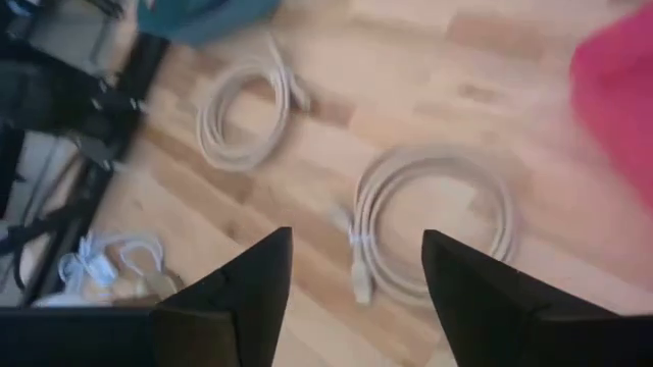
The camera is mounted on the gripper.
- distance camera to the spot at (329, 301) (cm): 34.0
- camera distance the spot at (196, 52) minus the spot at (425, 317) (cm): 21.2
- the spot at (320, 214) ↔ the spot at (196, 52) distance (cm): 33.9
- sensor-to-spot at (320, 214) distance (cm): 36.1
- camera depth of the spot at (289, 152) (cm): 39.4
